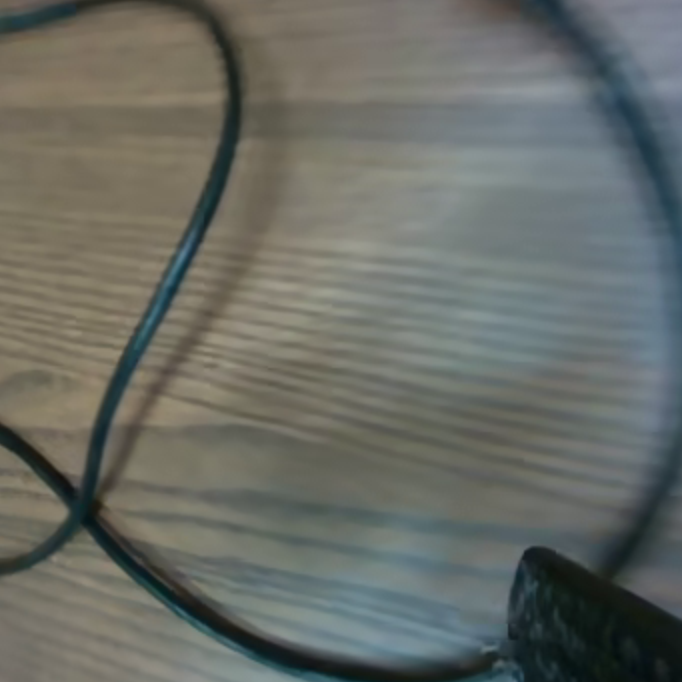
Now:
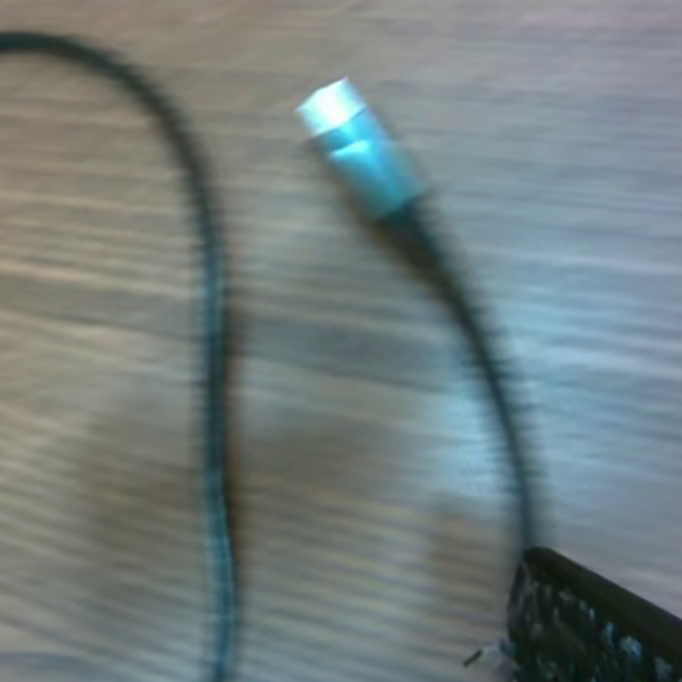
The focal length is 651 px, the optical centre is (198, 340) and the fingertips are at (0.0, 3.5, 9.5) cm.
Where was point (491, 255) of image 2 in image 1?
[619, 9]
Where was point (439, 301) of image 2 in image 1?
[570, 56]
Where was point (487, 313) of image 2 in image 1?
[623, 60]
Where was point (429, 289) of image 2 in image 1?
[558, 44]
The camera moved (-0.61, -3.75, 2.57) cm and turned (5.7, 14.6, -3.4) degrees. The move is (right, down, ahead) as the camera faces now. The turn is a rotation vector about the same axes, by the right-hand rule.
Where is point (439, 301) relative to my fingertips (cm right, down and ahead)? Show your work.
In image 1: (570, 56)
Lens distortion: small
Corrected for the turn = (570, 56) rotated by (-5.7, -14.6, 3.4) degrees = (378, 169)
Parallax in y = 169 - 301 = -132 px
Pixels from centre = 169 - 340 = -171 px
Depth = (focal length * move down - pixels from centre * move ahead) / parallax = (651 * (-3.75) - (-171) * 2.57) / (-132) = (-2441.25 - (-439.47)) / (-132) = -2001.78 / (-132) = 15.2 cm
Right of the camera = (x - centre x) * depth / focal length = (439 - 198) * 15.2 / 651 = 5.6 cm
Down from the camera = (y - centre y) * depth / focal length = (301 - 340) * 15.2 / 651 = -0.9 cm
Offset = (right, down, depth) - fingertips = (5.6, -0.9, 15.2) - (0.0, 3.5, 9.5) = (5.6, -4.4, 5.7) cm
Would the fingertips close on that exact spot? no
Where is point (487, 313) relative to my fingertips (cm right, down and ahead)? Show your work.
In image 1: (623, 60)
Lens distortion: small
Corrected for the turn = (623, 60) rotated by (-5.7, -14.6, 3.4) degrees = (418, 179)
Parallax in y = 179 - 313 = -134 px
Pixels from centre = 179 - 340 = -161 px
Depth = (focal length * move down - pixels from centre * move ahead) / parallax = (651 * (-3.75) - (-161) * 2.57) / (-134) = (-2441.25 - (-413.77)) / (-134) = -2027.48 / (-134) = 15.1 cm
Right of the camera = (x - centre x) * depth / focal length = (487 - 198) * 15.1 / 651 = 6.7 cm
Down from the camera = (y - centre y) * depth / focal length = (313 - 340) * 15.1 / 651 = -0.6 cm
Offset = (right, down, depth) - fingertips = (6.7, -0.6, 15.1) - (0.0, 3.5, 9.5) = (6.7, -4.1, 5.6) cm
Would the fingertips close on that exact spot? no
